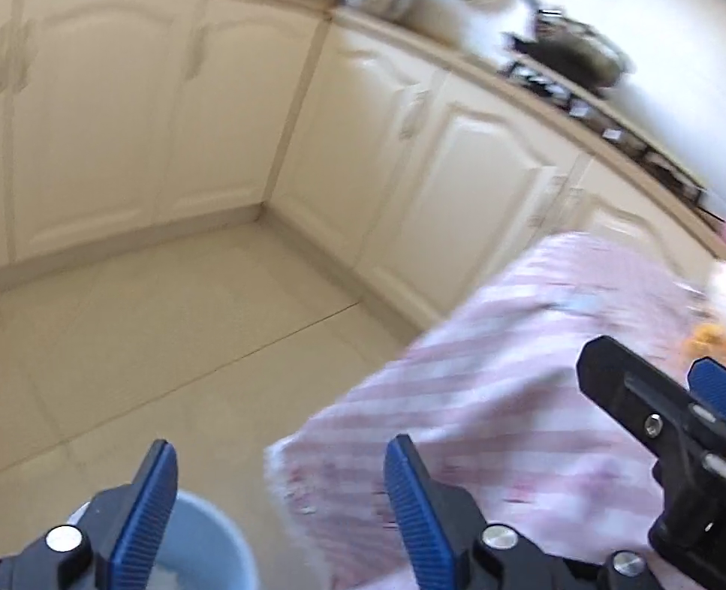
What's the distance from my viewpoint to point 508,320? Roughly is fine.
~12 in
What's the distance from my viewpoint to point 429,20? Roughly is fine.
~60 in
What's the distance from my viewpoint to point 390,358? Roughly is fine.
~51 in
What's the distance from my viewpoint to point 441,155? Roughly is fine.
~45 in
What's the distance from my viewpoint to point 366,470? Roughly is fine.
~15 in
What's the distance from my viewpoint to point 266,254? Roughly is fine.
~57 in
Say the depth of point 44,437. Roughly is fine.
~27 in
